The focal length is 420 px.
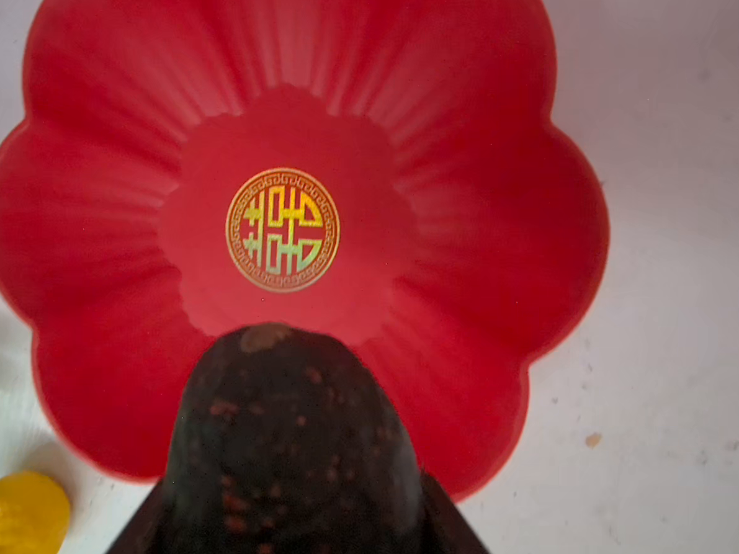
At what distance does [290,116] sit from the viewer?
20.4 cm

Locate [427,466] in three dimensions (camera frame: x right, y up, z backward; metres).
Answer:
(0.023, -0.078, -0.194)

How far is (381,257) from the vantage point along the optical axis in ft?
0.707

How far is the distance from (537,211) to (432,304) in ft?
0.199

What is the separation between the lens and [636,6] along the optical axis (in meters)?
0.209

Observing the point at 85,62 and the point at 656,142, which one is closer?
the point at 85,62

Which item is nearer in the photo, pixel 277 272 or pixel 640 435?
pixel 277 272

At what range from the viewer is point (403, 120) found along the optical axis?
7.91 inches

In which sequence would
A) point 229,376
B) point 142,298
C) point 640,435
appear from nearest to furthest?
point 229,376 → point 142,298 → point 640,435

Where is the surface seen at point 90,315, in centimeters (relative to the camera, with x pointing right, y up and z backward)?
(-13.7, -1.8, -18.5)

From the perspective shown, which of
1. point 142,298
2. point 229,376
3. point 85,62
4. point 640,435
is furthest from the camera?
point 640,435

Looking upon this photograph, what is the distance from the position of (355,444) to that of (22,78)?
0.196m

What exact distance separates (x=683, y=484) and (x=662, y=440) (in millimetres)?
24

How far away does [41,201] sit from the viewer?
0.171 meters

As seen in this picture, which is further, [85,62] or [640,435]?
[640,435]

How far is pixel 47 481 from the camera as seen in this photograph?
0.714ft

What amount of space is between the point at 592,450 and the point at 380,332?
0.121 metres

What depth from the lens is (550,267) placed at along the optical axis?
0.183 meters

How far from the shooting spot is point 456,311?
20.5 cm

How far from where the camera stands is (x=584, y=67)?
0.212 m

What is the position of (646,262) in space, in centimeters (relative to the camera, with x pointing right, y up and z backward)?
(12.9, 0.7, -22.5)

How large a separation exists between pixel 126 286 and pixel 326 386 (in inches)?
7.02

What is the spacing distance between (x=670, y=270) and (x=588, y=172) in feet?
0.302
